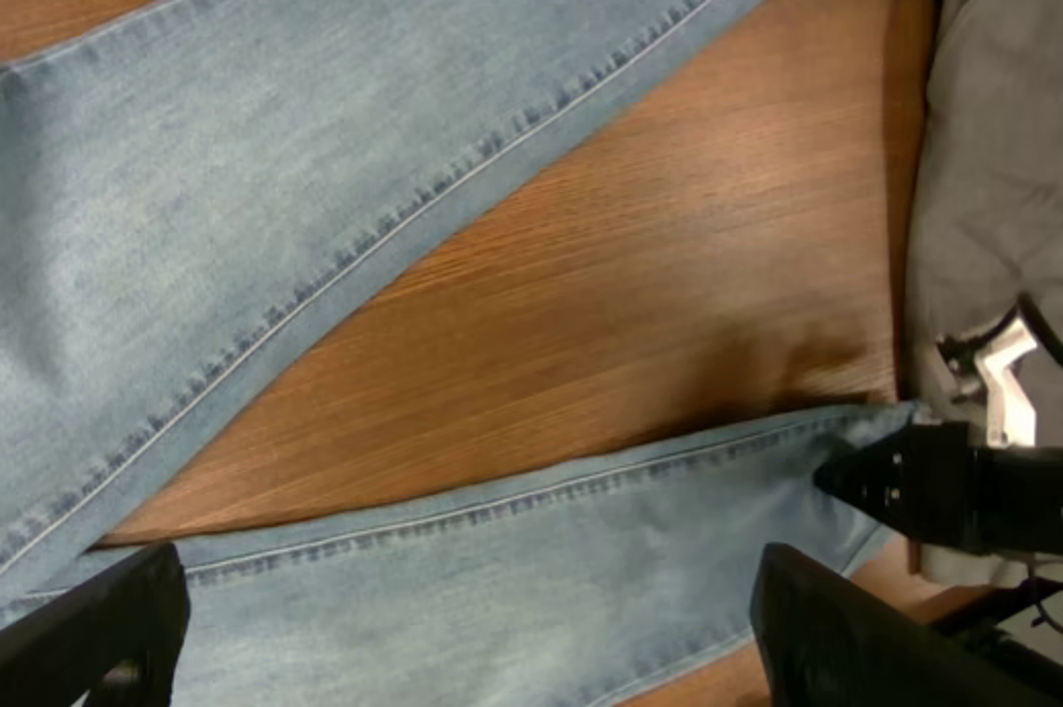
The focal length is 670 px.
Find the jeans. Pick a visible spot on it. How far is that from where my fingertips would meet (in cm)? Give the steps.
Where the fingertips would meet: at (469, 576), depth ≈ 9.5 cm
Jeans: at (117, 219), depth ≈ 32.8 cm
Ahead = object depth - fingertip depth = 32.8 - 9.5 = 23.3 cm
Right of the fingertips ≈ -17.7 cm
Down from the fingertips ≈ -9.4 cm
Total distance = √(ahead² + right² + down²) = √(23.3² + (-17.7)² + (-9.4)²) = 30.7 cm
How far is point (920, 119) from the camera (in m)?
0.448
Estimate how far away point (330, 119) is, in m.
0.350
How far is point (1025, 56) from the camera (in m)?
0.416
